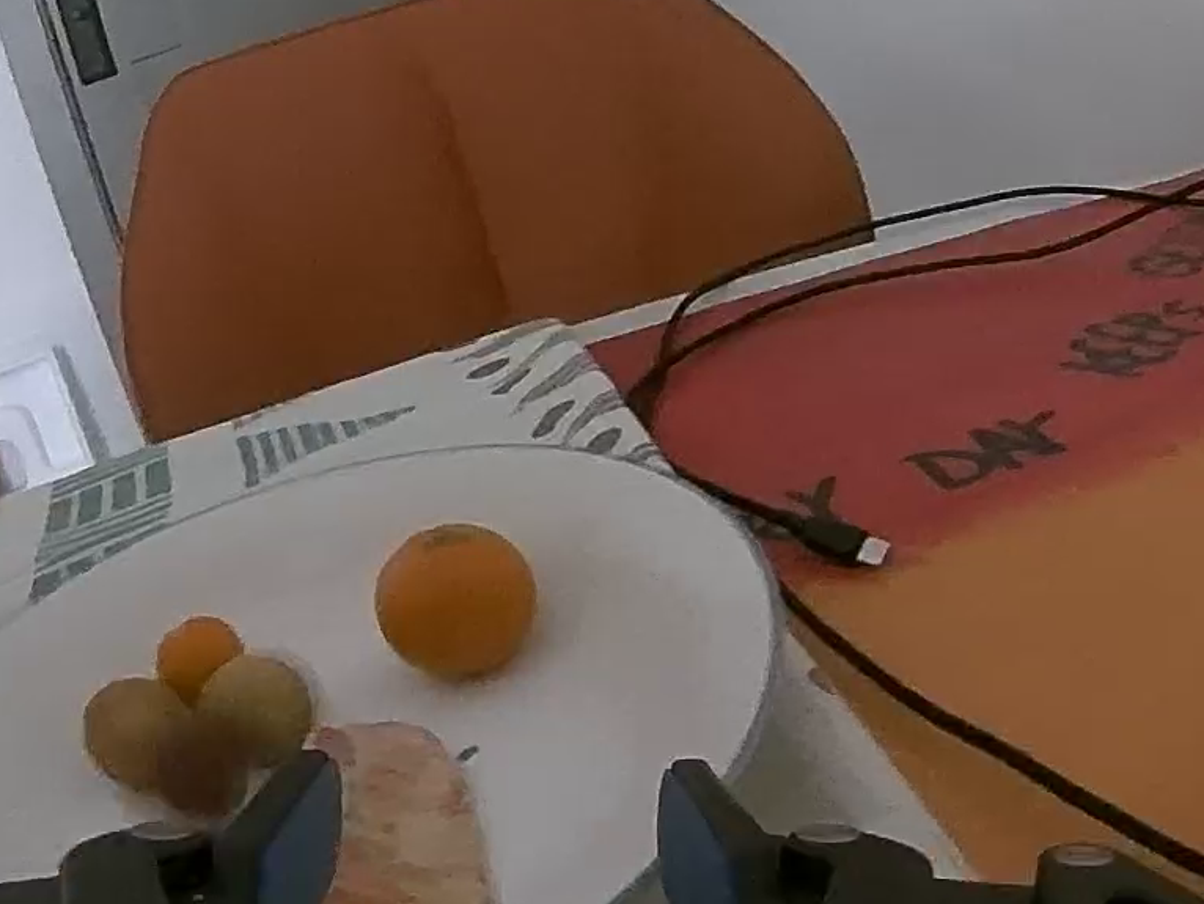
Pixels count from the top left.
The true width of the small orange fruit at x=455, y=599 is 4 cm.
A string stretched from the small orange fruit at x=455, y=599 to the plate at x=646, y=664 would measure 5 cm.
